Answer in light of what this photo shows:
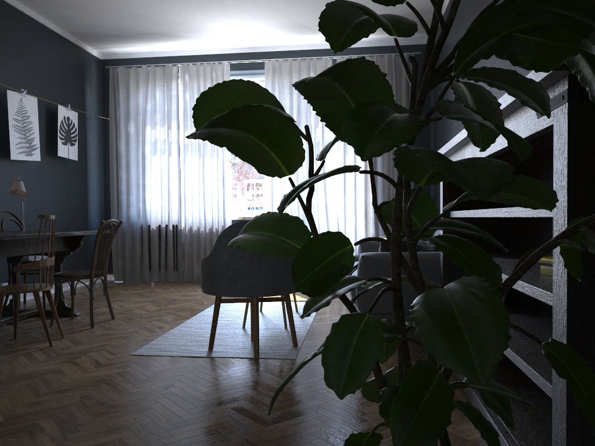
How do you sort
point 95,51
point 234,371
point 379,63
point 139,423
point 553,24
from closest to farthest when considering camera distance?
point 553,24
point 139,423
point 234,371
point 379,63
point 95,51

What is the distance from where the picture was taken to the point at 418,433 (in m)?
0.74

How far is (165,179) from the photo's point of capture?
666 cm

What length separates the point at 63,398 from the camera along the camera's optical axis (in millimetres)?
2350

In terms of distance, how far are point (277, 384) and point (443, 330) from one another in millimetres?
2018

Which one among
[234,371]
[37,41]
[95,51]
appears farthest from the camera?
[95,51]

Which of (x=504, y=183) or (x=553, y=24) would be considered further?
(x=553, y=24)

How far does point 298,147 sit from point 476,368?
45 centimetres

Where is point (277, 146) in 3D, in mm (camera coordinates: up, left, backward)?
(143, 34, -864)

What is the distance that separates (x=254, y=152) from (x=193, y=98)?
597cm

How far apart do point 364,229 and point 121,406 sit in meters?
4.45

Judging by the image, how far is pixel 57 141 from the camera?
5.87 m

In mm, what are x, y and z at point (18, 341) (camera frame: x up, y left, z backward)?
(-743, 1872, -3461)

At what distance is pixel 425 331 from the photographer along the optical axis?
0.64 metres

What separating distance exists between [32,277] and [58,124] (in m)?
1.70

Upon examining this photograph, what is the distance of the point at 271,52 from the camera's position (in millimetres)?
6580

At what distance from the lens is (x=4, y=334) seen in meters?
3.67

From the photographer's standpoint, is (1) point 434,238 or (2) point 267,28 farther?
(2) point 267,28

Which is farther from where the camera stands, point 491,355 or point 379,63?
point 379,63

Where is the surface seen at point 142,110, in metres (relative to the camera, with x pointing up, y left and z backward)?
(1.55, 1.99, -6.61)

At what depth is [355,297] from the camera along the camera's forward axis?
1.04 m

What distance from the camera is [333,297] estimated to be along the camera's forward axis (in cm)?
89

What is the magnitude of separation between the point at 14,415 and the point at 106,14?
461cm
